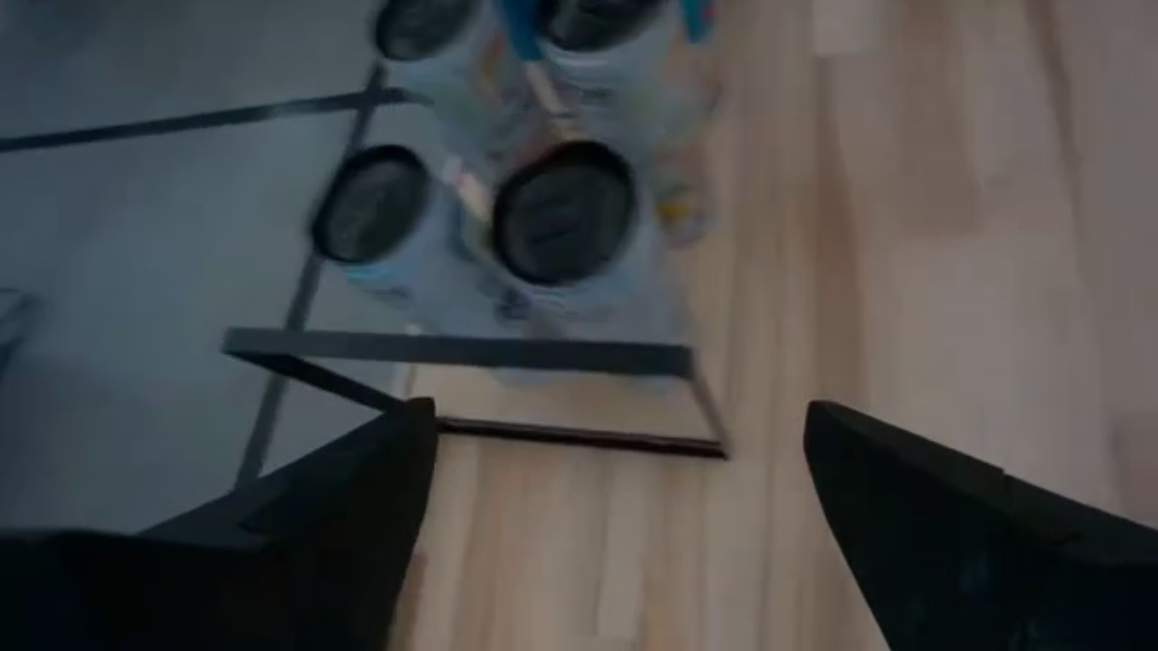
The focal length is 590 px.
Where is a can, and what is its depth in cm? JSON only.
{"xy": [440, 37], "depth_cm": 25.0}
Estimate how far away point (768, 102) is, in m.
0.43
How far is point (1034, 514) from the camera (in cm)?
6.6
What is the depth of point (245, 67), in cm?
203.0
